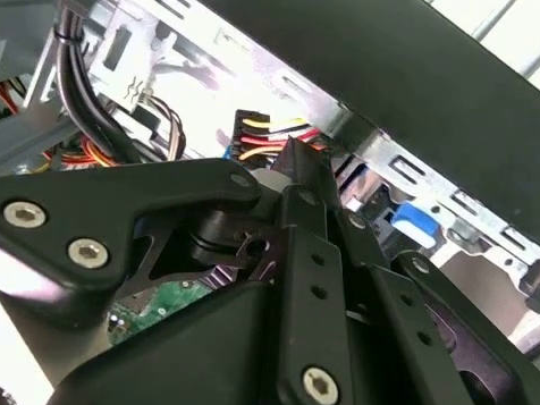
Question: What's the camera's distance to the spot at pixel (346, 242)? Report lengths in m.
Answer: 0.117 metres

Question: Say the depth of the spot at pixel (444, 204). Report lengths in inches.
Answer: 6.0 inches

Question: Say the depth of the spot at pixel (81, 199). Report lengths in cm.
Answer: 8.0 centimetres

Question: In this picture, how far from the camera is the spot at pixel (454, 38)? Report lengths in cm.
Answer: 12.4 centimetres

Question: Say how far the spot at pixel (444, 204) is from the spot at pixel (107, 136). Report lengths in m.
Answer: 0.170 metres

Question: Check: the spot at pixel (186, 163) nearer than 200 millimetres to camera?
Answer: yes

